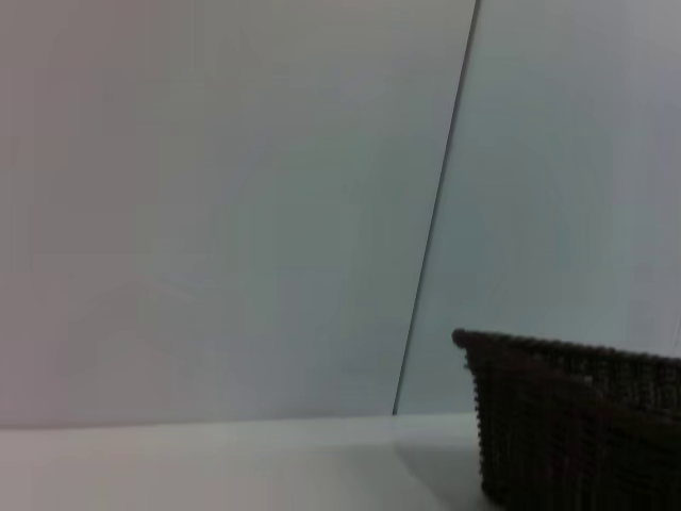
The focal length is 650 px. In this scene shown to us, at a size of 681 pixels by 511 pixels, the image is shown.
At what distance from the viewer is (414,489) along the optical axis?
1.470 feet

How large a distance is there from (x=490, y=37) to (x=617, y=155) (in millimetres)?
172

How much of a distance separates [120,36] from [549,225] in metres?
0.369

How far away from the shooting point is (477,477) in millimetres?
480

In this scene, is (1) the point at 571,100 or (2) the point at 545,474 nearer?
(2) the point at 545,474

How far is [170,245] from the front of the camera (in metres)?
0.435

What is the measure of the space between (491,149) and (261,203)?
0.193 meters

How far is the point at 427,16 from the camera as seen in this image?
46.9cm

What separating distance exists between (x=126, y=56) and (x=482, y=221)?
0.295 m

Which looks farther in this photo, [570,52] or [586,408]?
[570,52]

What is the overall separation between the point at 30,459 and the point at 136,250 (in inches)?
5.65

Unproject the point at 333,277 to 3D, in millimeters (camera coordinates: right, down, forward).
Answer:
(0, 14, 489)

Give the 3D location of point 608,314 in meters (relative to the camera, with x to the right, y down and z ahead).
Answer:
(0.258, 0.053, 0.615)

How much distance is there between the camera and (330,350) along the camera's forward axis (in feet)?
1.651

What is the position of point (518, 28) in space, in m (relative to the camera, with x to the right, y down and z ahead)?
(0.142, -0.177, 0.503)

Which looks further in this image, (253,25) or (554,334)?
(554,334)

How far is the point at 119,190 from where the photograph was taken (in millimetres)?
416

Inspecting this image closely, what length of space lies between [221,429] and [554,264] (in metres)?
0.316

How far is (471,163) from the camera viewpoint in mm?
512

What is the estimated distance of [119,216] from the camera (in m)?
0.419

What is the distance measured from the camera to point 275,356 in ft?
1.592
